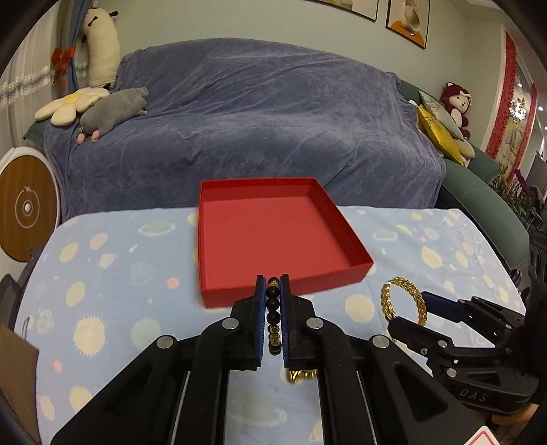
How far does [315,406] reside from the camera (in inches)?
6.89

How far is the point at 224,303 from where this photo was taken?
0.828 ft

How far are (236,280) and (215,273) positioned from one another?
1.31 inches

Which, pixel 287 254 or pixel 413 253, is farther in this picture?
pixel 413 253

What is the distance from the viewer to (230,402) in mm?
171

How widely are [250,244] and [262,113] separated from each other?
33.92 inches

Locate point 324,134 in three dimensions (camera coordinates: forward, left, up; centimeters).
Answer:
(85.4, -22.2, 42.4)

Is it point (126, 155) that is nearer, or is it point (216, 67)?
point (126, 155)

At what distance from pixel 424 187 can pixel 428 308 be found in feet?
3.721

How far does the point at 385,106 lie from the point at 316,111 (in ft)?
1.854

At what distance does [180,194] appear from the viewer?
2.706 ft

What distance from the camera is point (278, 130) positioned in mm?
810

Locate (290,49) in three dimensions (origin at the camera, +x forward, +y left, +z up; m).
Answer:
(0.989, -0.101, 1.153)

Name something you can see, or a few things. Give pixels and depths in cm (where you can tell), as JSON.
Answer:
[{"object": "covered sofa", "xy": [256, 113], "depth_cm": 95.3}, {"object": "empty red box", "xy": [274, 233], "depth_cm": 37.6}, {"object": "bangle", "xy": [403, 299]}, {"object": "dark bead bracelet", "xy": [272, 305]}]

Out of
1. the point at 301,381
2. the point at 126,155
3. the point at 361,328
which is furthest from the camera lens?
the point at 126,155

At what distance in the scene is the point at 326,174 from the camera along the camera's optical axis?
866 mm

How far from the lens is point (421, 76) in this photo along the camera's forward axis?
119.8 cm

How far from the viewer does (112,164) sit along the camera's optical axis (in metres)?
0.672
